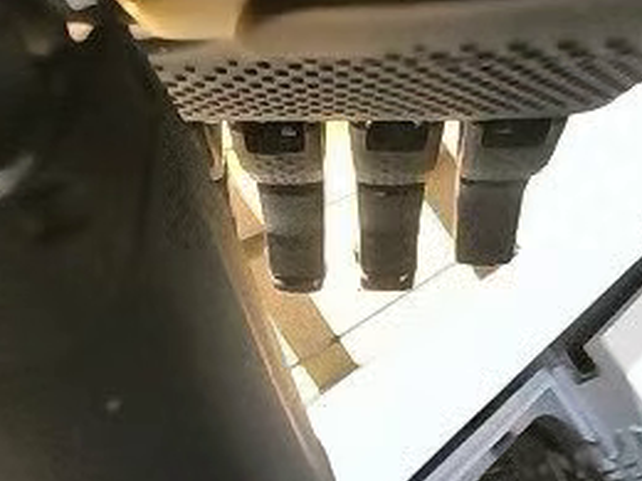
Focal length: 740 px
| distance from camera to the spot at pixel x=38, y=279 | 52 millimeters |
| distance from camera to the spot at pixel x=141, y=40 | 70 millimeters |
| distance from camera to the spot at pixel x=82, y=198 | 52 millimeters |
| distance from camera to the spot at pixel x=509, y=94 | 90 millimeters |
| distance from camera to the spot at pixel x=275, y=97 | 94 millimeters |
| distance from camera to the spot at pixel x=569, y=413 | 520 millimeters |
